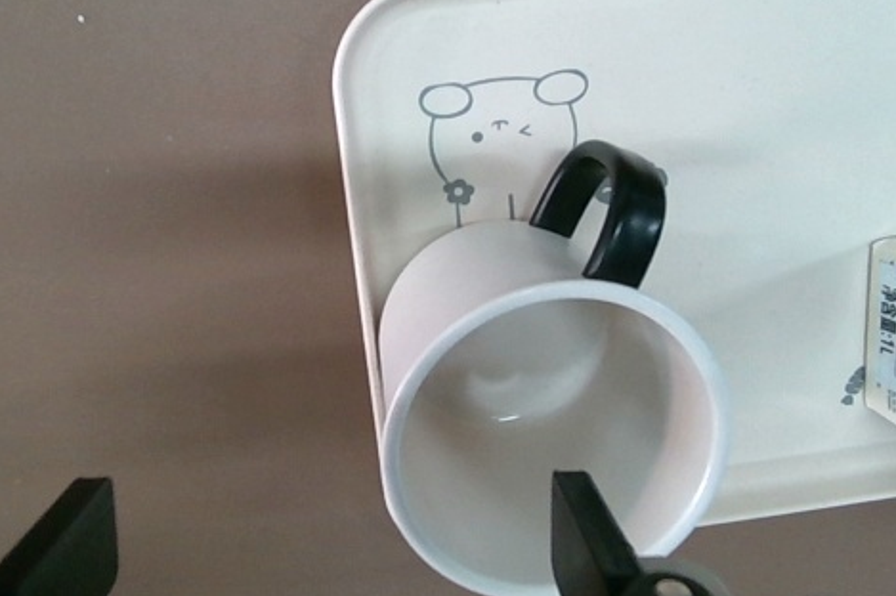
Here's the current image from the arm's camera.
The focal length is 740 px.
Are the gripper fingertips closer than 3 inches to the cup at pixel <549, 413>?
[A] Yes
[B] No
B
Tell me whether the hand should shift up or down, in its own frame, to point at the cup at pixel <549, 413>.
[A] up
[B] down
B
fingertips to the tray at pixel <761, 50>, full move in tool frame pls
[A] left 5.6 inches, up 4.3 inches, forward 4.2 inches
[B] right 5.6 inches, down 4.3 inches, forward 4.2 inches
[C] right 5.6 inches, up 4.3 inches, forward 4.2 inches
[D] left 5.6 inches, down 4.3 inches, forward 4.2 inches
C
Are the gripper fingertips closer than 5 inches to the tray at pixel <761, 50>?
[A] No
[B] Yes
A
